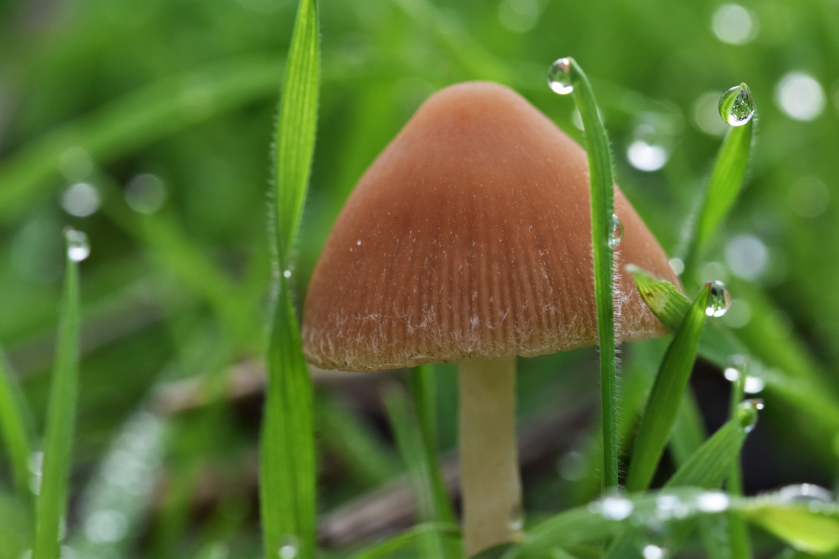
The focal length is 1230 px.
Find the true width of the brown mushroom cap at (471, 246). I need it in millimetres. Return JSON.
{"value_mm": 19}
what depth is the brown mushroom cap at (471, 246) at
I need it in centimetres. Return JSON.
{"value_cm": 7.1}
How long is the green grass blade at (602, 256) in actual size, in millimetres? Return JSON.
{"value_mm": 23}
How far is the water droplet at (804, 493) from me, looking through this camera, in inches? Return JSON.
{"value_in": 2.7}
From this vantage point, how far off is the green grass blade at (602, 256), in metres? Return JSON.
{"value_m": 0.065}
